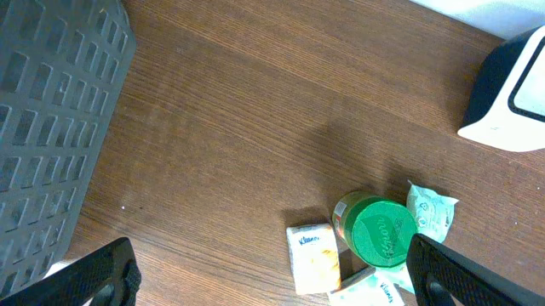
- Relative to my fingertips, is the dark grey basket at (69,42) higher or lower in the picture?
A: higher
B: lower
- A
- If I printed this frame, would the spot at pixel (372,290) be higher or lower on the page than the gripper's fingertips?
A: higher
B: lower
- B
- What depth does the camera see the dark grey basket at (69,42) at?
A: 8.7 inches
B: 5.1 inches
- A
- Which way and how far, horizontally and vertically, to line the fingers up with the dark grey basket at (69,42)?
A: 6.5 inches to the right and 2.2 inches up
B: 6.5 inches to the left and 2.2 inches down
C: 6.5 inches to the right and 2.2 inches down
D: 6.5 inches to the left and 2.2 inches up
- D
